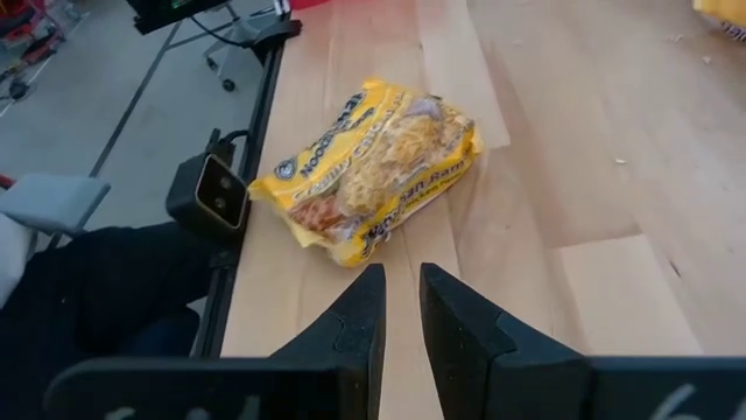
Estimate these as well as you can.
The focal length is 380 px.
- Would a 6 cm advance of the TCP along its approach vector fall short of the yellow noodle packet at <398, 149>?
a) No
b) Yes
- b) Yes
- vertical distance from gripper axis to the yellow noodle packet at <398, 149> (tool frame)?
- 1.3 cm up
